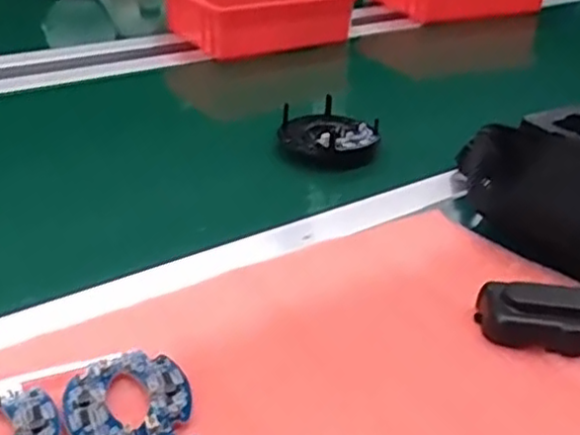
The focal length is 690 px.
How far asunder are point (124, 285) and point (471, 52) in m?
0.96

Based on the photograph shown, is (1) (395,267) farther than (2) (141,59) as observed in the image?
No

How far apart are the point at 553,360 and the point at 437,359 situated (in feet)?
0.26

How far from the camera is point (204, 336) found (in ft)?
1.40

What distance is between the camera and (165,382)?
0.39 meters

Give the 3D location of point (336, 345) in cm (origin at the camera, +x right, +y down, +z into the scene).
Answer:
(2.9, 7.9, 42.5)

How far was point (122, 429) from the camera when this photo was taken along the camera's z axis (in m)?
0.36

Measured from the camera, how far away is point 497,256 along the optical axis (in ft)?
1.78

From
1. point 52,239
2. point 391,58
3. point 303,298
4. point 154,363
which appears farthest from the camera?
point 391,58

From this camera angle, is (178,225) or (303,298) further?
(178,225)

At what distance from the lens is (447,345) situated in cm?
43.6

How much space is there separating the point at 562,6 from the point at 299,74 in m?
1.51

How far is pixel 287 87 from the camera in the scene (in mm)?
1146

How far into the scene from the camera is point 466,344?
1.451 feet

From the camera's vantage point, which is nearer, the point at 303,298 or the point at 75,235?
the point at 303,298

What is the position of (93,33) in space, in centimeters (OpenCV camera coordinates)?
(-36.7, -34.5, 129.3)

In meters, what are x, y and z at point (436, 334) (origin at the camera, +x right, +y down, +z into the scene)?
(0.094, 0.076, 0.441)

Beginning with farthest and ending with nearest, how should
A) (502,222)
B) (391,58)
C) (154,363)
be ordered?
1. (391,58)
2. (502,222)
3. (154,363)

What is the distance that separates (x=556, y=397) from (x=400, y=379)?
94 mm

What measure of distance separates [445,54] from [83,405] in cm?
106.7

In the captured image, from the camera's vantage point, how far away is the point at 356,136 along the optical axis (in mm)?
682

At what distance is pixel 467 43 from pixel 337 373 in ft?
3.22

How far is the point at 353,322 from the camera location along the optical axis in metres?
0.44
